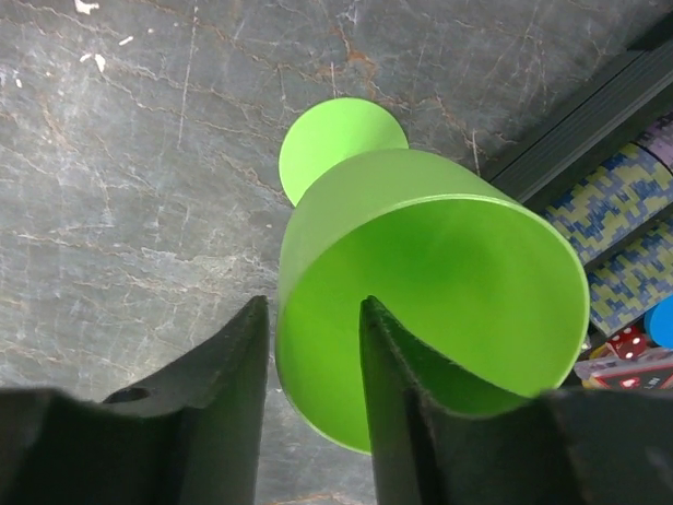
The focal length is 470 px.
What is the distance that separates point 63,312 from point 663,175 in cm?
33.7

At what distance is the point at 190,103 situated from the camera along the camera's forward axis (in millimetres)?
243

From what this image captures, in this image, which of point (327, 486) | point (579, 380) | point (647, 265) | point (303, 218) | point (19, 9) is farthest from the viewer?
point (327, 486)

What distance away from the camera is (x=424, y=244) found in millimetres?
198

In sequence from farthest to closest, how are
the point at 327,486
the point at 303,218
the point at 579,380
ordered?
the point at 327,486 → the point at 579,380 → the point at 303,218

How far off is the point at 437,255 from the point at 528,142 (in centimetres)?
11.3

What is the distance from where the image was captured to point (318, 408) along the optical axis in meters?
0.14

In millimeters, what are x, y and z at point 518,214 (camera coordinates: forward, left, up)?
(133, -50, 10)

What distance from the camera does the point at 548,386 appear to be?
0.14 meters

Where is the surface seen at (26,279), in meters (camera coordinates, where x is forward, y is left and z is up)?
(0.275, 0.186, -0.016)

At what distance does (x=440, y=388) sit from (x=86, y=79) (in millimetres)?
236

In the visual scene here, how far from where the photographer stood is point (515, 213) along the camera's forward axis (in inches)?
5.30

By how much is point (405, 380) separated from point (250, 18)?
209mm

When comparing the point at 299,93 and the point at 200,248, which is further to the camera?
the point at 200,248

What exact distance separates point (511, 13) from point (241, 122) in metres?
0.15

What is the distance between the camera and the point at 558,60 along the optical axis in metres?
0.26

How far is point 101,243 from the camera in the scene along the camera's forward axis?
0.27 m

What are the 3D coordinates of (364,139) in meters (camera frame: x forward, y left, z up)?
(0.262, -0.015, 0.063)

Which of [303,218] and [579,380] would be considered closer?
[303,218]

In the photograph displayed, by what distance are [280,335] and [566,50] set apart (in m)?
0.24

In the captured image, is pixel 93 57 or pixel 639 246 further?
pixel 639 246

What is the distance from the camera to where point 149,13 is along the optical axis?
0.729 ft

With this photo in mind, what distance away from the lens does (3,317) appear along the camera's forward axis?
0.28m
